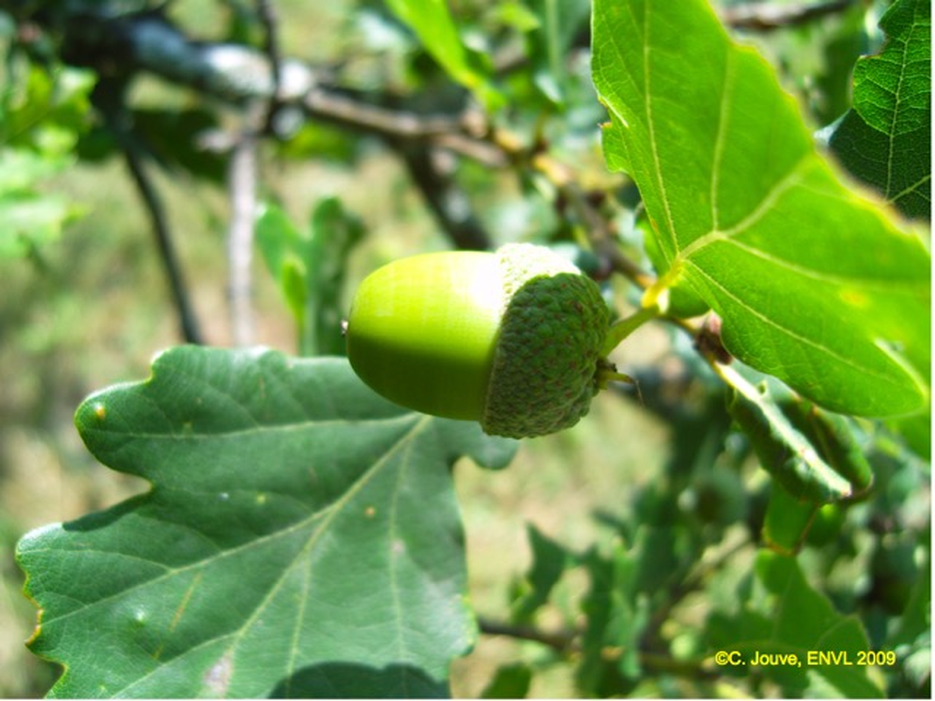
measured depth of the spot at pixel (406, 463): 16.5 centimetres
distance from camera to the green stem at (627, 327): 13.4 centimetres
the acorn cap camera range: 12.7 centimetres
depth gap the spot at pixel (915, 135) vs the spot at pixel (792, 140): 2.7 centimetres
